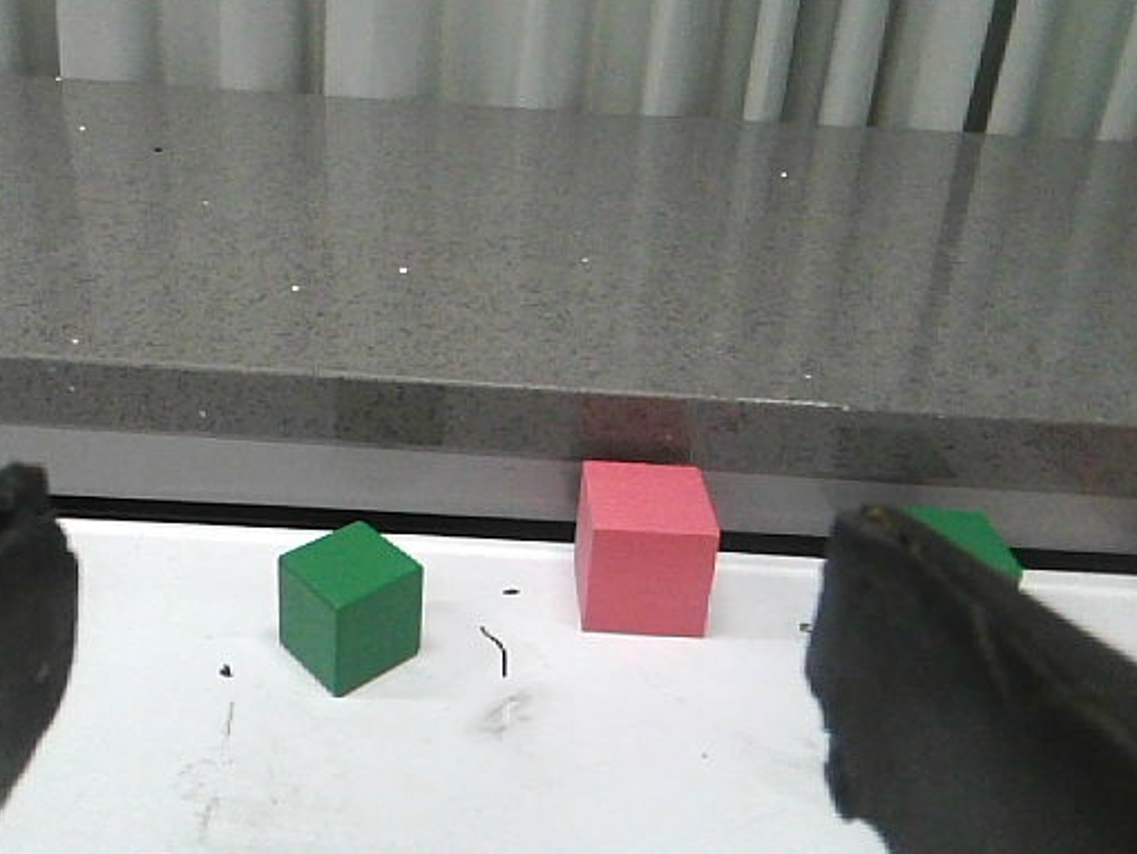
Would you mind estimating how wide the green cube @ (349, 586) is? Use inches. Roughly is fine. Just the number.

3

What is the depth value of the green cube @ (349, 586)? Use inches. Roughly is fine. Just the number.

19

